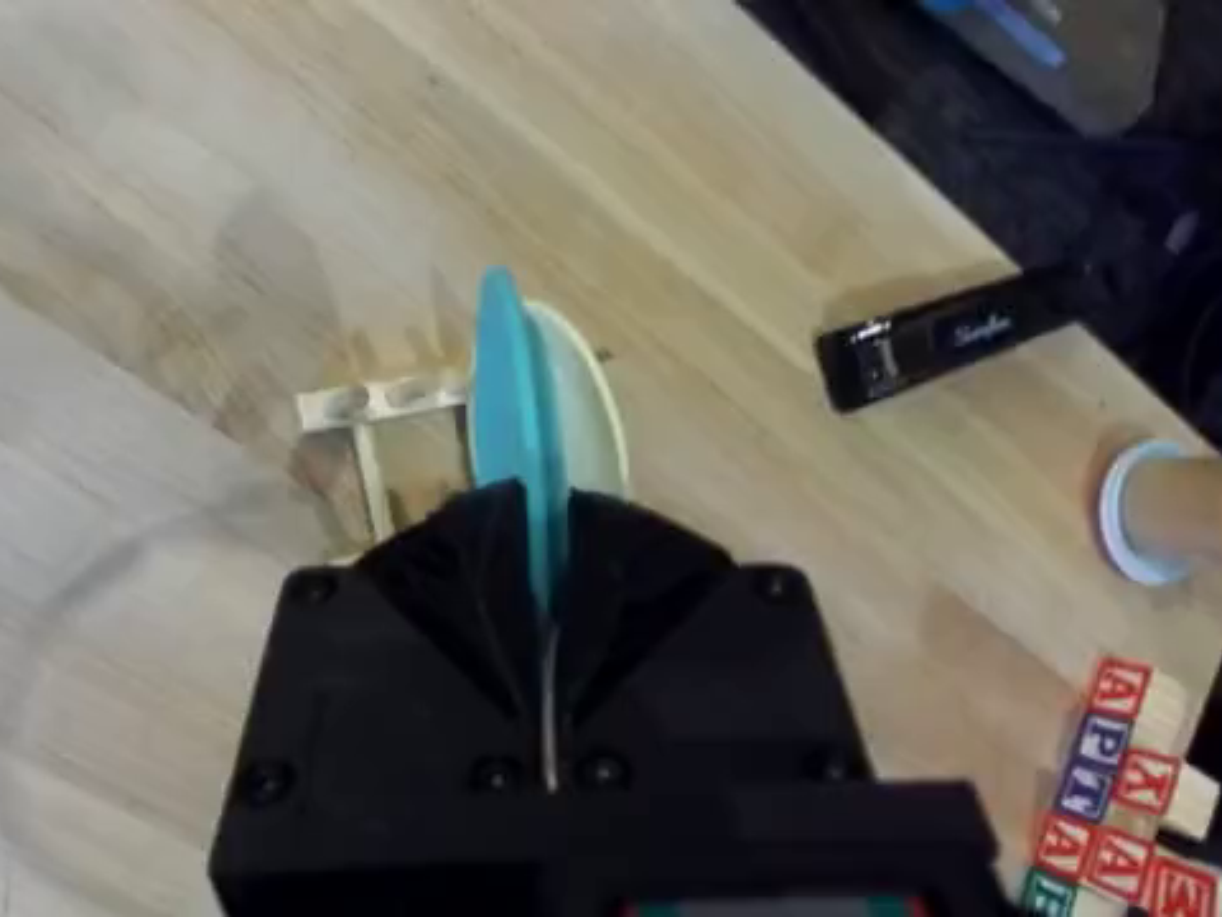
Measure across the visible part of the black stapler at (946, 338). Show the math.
True size: about 13.7 cm
Edge pixels: (824, 376), (1070, 300)
Size in the image = sqrt((1070 - 824)^2 + (376 - 300)^2) = 257 px
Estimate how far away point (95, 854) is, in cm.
34.5
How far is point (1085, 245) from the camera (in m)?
1.737
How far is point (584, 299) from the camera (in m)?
0.428
